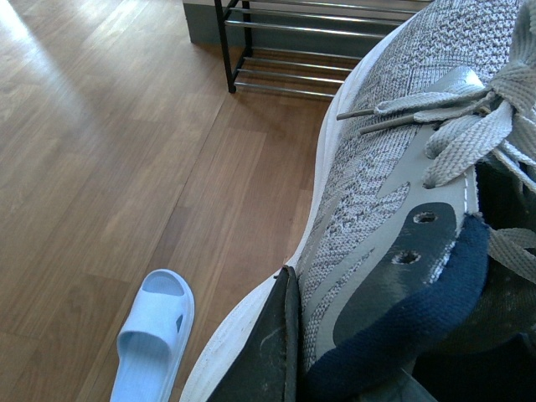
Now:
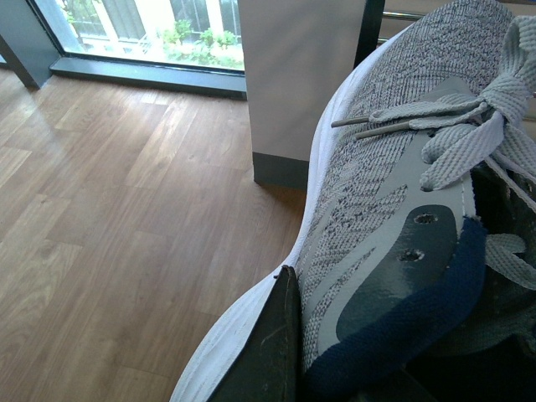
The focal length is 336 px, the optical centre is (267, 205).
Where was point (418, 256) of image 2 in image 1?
on the gripper
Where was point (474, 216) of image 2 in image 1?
on the gripper
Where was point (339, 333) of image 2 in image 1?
on the gripper
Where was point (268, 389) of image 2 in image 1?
on the gripper
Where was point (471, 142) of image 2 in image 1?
moved
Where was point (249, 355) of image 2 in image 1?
on the gripper
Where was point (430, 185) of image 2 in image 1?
on the gripper
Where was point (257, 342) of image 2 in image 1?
on the gripper
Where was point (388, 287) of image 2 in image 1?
on the gripper
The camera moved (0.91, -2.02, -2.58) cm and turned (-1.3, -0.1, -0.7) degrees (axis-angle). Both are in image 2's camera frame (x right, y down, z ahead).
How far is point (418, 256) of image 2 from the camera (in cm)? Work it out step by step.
Match in image 1: it moves with the camera, so can't triangulate
Depth by eye ≈ 6.6 cm
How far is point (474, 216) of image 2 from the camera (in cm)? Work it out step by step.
Match in image 1: it moves with the camera, so can't triangulate
Depth by eye ≈ 6.9 cm
